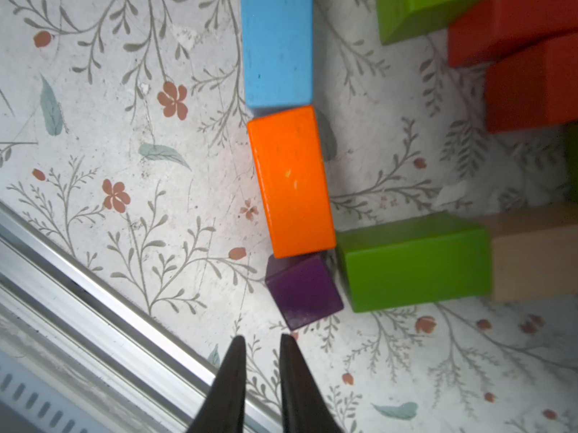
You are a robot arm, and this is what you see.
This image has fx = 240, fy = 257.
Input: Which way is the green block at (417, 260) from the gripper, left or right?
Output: right
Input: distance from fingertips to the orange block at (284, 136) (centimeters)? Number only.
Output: 8.1
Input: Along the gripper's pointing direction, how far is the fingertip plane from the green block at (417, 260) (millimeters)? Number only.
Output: 26
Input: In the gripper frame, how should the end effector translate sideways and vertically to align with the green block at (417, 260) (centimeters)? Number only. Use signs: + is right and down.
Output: [6.7, -2.1]
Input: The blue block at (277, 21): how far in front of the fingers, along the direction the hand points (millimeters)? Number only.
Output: 54
